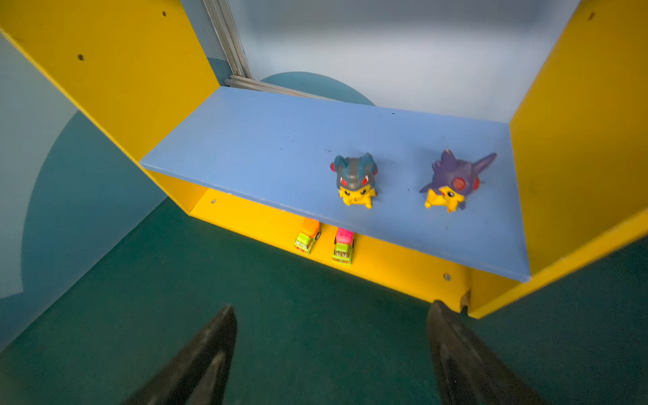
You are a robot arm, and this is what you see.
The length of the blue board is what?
Approximately 47.8 cm.

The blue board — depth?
Approximately 33.5 cm.

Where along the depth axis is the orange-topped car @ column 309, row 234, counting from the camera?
Approximately 36.0 cm.

